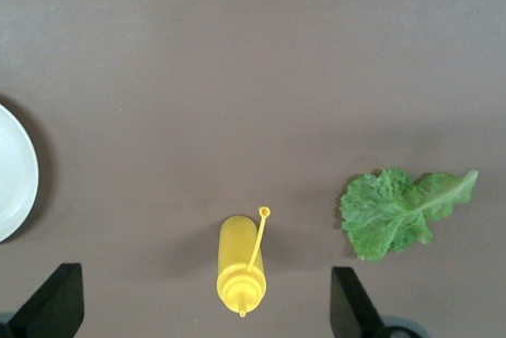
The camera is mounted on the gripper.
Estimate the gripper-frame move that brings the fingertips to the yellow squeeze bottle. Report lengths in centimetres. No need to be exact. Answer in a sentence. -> Measured from the fingertips in the gripper frame, the yellow squeeze bottle lies 2 cm right, 12 cm down and 22 cm forward.
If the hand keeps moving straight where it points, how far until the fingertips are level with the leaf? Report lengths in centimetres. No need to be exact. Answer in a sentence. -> For the fingertips to be even with the leaf, the arm must advance 35 cm.
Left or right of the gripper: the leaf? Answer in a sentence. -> Relative to the end effector, the leaf falls on the right.
